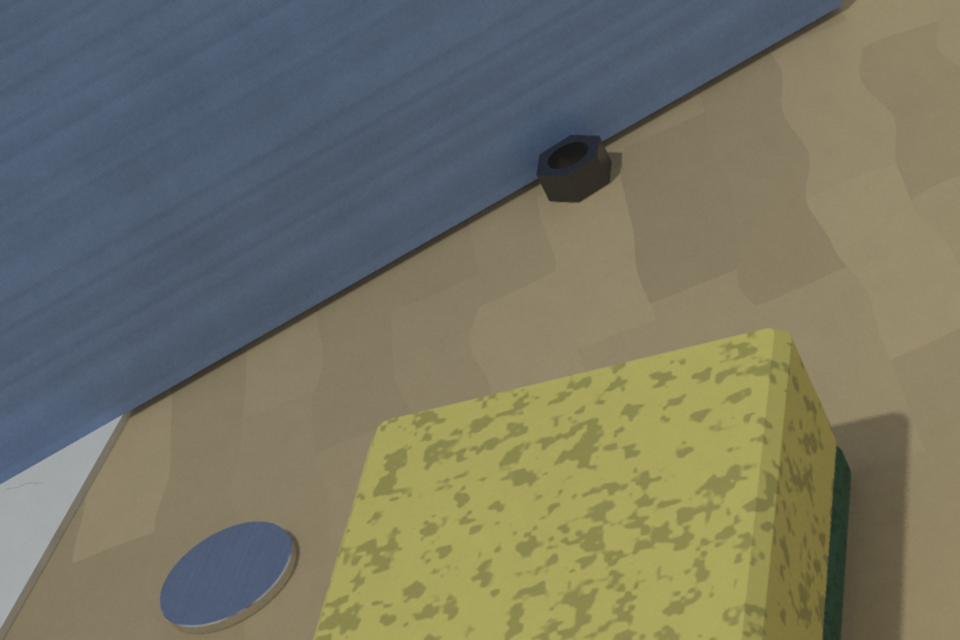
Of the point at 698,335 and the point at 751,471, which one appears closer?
the point at 751,471

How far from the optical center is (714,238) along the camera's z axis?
0.46 meters

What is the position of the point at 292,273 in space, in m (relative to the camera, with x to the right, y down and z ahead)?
(-0.037, -0.009, 0.493)

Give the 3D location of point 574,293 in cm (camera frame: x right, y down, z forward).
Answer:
(1.7, -0.5, 46.5)

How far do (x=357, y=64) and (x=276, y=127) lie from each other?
0.77 inches

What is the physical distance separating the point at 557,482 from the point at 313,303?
0.456 feet

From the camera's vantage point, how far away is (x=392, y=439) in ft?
1.30

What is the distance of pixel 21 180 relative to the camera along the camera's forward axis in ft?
1.54

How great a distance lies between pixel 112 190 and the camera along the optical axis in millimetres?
474

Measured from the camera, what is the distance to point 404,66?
482mm

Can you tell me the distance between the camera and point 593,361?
445mm

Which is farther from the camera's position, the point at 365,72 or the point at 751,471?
the point at 365,72

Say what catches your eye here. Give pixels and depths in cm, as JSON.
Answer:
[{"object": "coin", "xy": [227, 577], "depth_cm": 43.6}]

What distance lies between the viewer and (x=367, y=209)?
0.49m

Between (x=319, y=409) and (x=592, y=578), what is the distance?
5.20 inches

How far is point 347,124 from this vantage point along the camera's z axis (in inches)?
19.03

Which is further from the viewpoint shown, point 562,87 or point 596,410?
point 562,87

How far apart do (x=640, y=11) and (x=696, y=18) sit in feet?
0.04
